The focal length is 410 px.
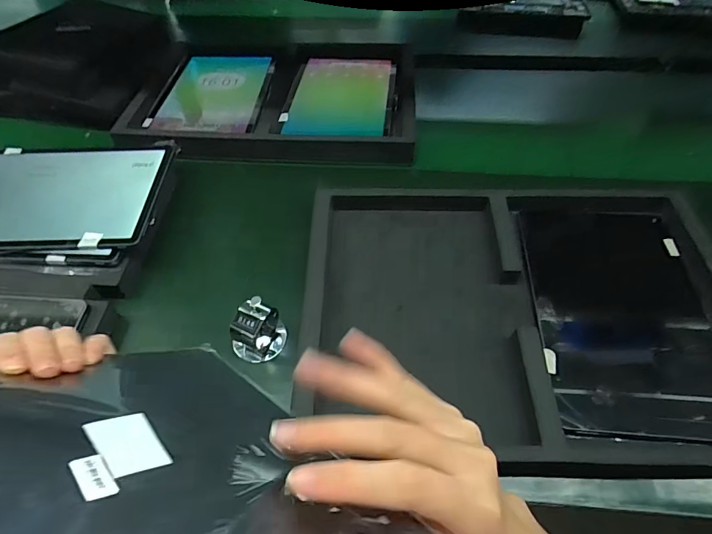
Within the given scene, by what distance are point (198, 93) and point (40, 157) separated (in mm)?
250

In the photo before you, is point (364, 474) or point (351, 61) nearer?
point (364, 474)

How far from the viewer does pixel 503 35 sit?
3.172ft

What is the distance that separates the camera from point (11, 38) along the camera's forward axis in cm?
66.0

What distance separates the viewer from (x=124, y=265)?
0.453 m

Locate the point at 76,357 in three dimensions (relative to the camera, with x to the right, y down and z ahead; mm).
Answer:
(-175, 56, 258)

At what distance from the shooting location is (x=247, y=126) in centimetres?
62.6

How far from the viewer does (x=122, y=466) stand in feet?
0.551

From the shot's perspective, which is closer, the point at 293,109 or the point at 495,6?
the point at 293,109

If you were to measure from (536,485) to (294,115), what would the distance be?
56.7 centimetres

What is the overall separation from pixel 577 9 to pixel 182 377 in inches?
44.83

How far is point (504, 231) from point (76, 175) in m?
0.530

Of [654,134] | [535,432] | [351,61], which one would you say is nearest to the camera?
[535,432]

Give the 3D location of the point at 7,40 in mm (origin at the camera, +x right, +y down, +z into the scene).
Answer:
(-555, -362, 657)

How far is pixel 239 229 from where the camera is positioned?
1.678ft

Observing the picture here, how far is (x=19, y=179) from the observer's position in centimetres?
51.8

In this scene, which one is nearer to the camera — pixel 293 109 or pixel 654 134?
pixel 293 109

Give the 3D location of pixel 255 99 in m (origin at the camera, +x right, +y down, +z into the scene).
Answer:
(-0.165, -0.275, 0.676)

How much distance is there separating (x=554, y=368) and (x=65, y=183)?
59.5 centimetres

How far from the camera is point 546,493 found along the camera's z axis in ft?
1.138

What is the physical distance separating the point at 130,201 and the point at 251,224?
5.68 inches

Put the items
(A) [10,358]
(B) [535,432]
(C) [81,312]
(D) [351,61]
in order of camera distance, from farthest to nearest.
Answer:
1. (D) [351,61]
2. (C) [81,312]
3. (B) [535,432]
4. (A) [10,358]

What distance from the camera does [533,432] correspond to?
0.339 m
